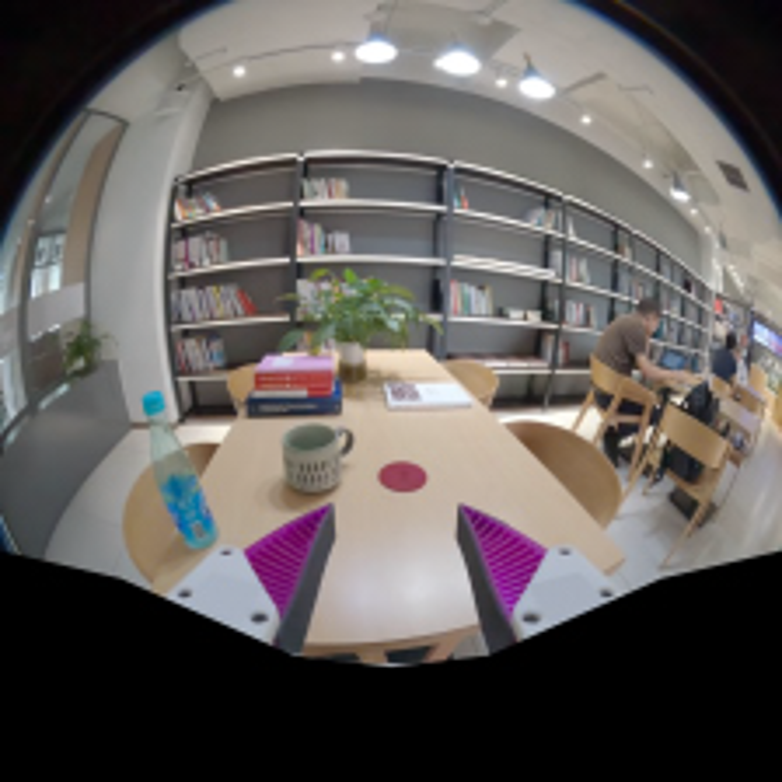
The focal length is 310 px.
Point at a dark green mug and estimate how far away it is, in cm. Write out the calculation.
Location: (315, 455)
Edge pixels: (284, 459), (340, 459)
Apparent span = 340 - 284 = 56 px
Actual span: about 9.0 cm
Distance from the camera = focal length * actual span / apparent span = 310 * 9.0 / 56 = 49.8 cm
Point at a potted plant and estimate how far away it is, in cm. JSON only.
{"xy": [350, 315], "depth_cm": 86.3}
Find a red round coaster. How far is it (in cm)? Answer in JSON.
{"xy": [403, 480], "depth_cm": 53.2}
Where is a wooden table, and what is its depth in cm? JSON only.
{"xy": [403, 560], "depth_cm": 36.2}
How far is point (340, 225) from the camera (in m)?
2.09
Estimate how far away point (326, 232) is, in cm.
208.5
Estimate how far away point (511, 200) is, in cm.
213.9
